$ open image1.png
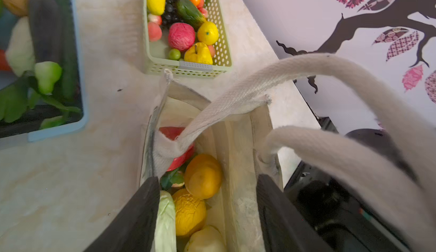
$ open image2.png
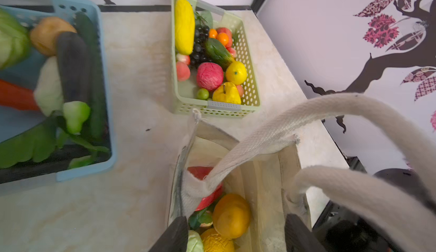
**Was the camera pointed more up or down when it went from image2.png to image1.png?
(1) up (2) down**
(2)

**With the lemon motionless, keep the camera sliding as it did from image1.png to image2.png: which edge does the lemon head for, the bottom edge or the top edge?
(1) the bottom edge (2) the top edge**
(1)

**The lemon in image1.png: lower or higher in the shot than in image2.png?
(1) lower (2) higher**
(2)

